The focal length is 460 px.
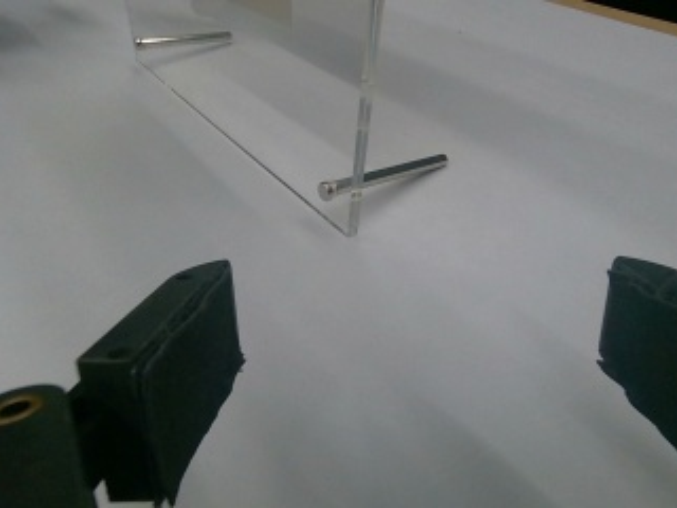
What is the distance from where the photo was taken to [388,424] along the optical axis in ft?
0.425

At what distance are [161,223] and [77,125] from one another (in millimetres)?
111

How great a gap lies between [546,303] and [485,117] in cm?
13.4

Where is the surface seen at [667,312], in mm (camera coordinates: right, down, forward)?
(54, 10, 70)

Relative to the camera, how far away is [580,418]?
126 millimetres

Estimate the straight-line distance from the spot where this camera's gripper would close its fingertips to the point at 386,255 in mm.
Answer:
67

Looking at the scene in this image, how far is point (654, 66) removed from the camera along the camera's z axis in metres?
0.292

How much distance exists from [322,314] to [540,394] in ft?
0.243

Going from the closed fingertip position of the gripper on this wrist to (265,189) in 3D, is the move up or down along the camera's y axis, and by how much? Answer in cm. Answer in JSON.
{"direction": "up", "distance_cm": 3.6}

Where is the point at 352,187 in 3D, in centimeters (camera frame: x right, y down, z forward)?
(0.6, -2.7, 19.0)

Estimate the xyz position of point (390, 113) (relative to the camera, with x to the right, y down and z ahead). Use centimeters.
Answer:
(3.0, -8.0, 25.8)

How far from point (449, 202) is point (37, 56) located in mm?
319

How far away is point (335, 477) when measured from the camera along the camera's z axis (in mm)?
121

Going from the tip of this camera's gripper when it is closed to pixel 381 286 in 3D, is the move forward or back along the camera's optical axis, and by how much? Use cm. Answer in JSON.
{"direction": "forward", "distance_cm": 5.5}

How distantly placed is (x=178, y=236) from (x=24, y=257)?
58 millimetres

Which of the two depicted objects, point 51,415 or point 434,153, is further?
point 434,153

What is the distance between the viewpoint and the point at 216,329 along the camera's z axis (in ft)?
0.271

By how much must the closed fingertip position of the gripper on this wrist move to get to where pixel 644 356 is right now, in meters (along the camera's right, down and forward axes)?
(0.035, 0.012, -0.035)

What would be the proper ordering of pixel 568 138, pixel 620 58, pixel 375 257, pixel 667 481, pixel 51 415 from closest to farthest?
pixel 51 415, pixel 667 481, pixel 375 257, pixel 568 138, pixel 620 58

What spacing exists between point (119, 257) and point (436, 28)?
0.970ft

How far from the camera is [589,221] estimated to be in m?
0.185

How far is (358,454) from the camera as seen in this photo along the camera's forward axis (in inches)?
4.91

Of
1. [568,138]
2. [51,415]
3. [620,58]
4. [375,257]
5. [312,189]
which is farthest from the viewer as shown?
[620,58]

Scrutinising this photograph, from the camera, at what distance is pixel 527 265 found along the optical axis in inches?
6.65

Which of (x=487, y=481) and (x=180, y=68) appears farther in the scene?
(x=180, y=68)

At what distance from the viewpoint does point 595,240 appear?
0.177 meters

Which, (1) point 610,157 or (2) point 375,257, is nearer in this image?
(2) point 375,257
